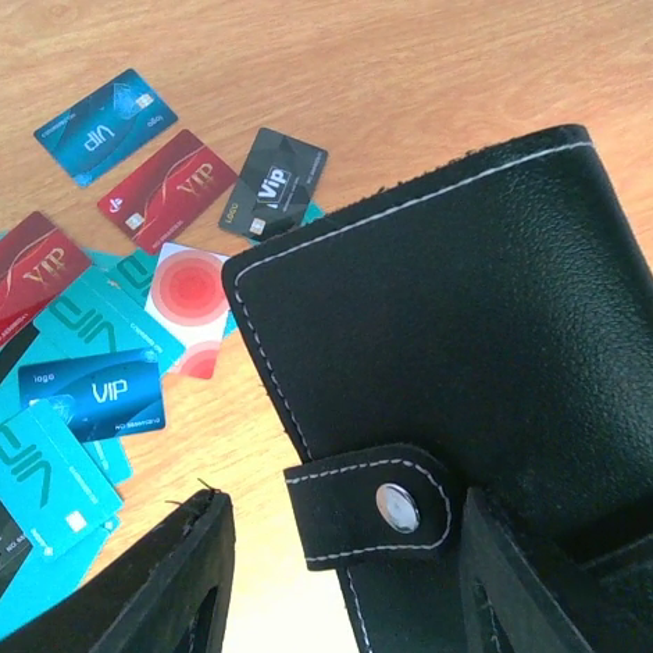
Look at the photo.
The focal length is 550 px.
width of the red card at [167, 193] (millimeters)?

Approx. 54mm.

How far does the red card at [167, 193] lie from the point of view of this shot (millimeters)?

Approx. 378mm.

From end to end, how long is the red card at [167, 193] (millimeters)?

Approx. 86mm.

